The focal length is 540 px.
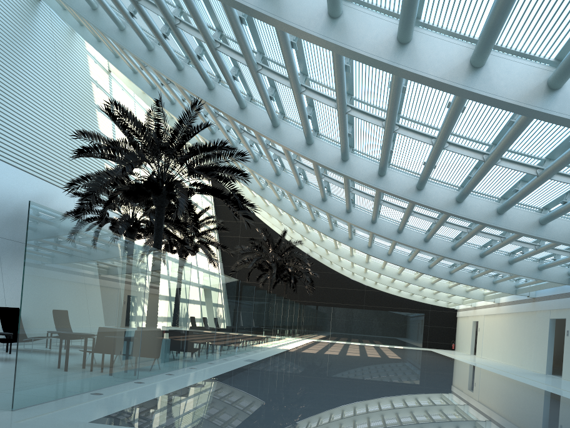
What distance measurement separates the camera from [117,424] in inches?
250

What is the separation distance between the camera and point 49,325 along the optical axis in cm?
732

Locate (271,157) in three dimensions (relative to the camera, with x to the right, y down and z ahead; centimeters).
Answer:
(-43, -176, 1806)

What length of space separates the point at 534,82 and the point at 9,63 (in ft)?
58.5

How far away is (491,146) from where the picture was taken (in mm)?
10216

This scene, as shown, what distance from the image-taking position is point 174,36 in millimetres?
13689

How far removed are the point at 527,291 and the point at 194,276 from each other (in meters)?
15.0

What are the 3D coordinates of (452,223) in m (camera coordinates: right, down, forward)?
(4.83, 0.30, 15.99)

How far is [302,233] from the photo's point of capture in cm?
3187

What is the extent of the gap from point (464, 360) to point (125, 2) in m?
22.9

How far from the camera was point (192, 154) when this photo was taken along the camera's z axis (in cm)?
1274

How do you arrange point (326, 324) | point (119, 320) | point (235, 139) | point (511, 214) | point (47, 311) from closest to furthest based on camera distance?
point (47, 311) < point (119, 320) < point (511, 214) < point (235, 139) < point (326, 324)

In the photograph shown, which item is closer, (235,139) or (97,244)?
(97,244)

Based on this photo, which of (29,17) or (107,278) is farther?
(29,17)

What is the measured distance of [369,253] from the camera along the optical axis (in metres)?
25.1

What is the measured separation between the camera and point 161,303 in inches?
454

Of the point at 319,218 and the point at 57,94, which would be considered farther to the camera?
the point at 319,218

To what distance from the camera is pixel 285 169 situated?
20.4 metres

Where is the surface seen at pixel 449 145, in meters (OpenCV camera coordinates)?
(3.00, -1.21, 10.31)

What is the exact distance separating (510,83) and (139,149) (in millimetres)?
9060

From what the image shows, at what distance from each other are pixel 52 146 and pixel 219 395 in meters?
15.1

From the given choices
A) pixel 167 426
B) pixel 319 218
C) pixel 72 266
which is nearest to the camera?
pixel 167 426

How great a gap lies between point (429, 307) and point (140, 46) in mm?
33365
